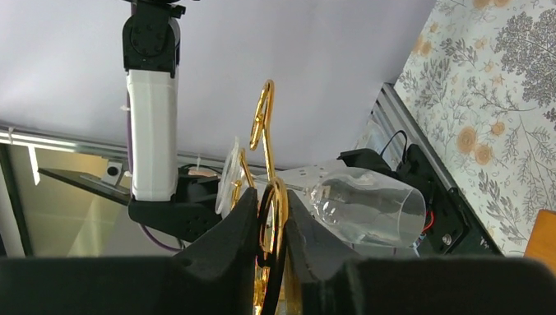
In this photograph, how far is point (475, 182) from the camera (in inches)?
19.31

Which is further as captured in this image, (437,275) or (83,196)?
(83,196)

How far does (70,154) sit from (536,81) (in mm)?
963

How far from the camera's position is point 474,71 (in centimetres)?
52.0

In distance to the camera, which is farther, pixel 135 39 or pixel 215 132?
pixel 215 132

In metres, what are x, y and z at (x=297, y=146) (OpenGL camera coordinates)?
(0.047, 0.027, -0.892)

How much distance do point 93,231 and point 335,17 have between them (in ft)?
10.88

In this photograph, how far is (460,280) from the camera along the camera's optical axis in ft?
0.11

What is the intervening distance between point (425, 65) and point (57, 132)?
2.687 feet

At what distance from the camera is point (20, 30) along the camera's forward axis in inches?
26.84

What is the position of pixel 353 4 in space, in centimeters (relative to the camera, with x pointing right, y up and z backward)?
(14.5, 29.6, -68.1)

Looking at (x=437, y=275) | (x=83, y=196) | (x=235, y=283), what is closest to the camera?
(x=437, y=275)

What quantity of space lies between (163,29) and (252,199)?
12.79 inches

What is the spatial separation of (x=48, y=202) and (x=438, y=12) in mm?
3423

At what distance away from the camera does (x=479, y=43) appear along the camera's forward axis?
1.710 feet

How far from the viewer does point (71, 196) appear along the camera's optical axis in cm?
304.6

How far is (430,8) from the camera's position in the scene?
67.0 cm

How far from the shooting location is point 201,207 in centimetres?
48.4

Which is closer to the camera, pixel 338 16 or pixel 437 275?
pixel 437 275

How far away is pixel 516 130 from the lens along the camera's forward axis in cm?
43.7

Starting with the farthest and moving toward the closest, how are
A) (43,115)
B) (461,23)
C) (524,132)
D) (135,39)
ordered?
(43,115), (461,23), (524,132), (135,39)

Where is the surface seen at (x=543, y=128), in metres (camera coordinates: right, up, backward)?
(0.300, 0.033, -0.402)

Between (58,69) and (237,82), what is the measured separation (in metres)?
0.38
